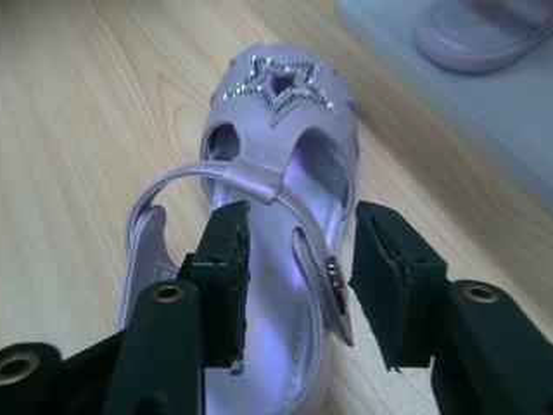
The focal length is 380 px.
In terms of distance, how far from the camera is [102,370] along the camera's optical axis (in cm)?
6.3

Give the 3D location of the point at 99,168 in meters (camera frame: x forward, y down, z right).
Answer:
(0.194, -0.020, -0.092)

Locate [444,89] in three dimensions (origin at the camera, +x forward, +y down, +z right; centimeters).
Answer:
(19.4, -6.1, 8.7)

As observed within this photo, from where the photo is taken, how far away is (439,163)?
0.602 feet

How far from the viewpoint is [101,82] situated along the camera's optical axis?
224 millimetres

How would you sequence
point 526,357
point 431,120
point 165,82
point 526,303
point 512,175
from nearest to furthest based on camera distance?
point 526,357 → point 526,303 → point 512,175 → point 431,120 → point 165,82

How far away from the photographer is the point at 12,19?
0.849 ft

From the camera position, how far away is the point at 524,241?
16.2cm

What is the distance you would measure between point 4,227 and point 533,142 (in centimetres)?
25.6

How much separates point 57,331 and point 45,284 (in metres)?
0.023

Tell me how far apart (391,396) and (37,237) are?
17.0cm

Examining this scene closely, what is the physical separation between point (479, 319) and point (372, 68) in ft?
0.605

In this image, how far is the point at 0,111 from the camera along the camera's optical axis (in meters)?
0.217

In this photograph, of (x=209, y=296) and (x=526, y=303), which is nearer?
(x=209, y=296)

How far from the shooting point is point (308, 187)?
0.159 m

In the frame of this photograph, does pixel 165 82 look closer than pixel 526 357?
No

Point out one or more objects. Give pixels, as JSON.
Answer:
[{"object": "glittery star", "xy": [277, 95]}]

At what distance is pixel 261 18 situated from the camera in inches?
9.60
